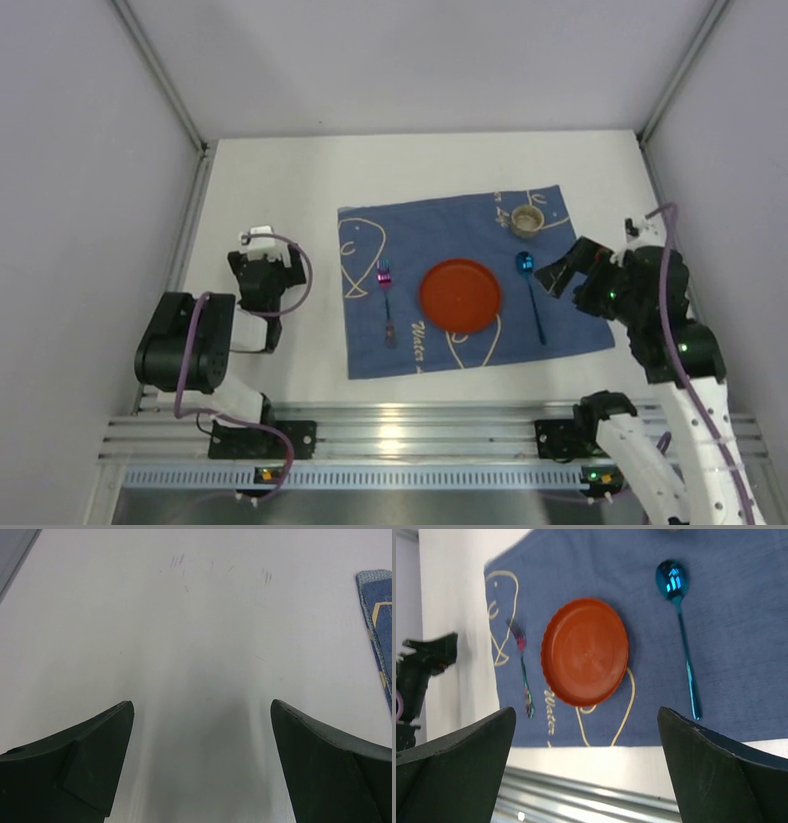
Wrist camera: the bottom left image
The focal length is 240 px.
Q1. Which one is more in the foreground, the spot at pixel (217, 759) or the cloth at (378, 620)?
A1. spot at pixel (217, 759)

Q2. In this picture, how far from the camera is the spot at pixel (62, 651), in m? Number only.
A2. 0.208

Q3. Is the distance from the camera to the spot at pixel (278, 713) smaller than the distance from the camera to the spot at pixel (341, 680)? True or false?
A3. true

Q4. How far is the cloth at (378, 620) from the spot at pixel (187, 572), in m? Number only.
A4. 0.177

